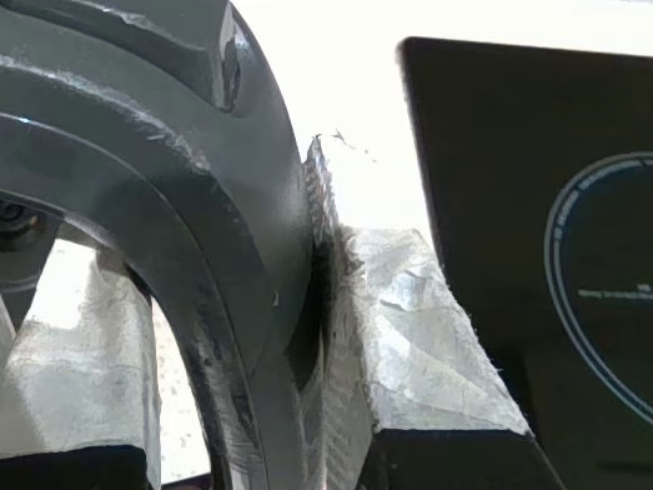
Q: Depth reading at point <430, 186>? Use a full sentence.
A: The image puts point <430, 186> at a depth of 49.1 cm.
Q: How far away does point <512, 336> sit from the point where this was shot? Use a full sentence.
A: The depth of point <512, 336> is 45.6 cm.
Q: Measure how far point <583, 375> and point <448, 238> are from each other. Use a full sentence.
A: The distance from point <583, 375> to point <448, 238> is 9.7 cm.
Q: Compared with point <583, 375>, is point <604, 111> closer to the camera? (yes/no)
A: No.
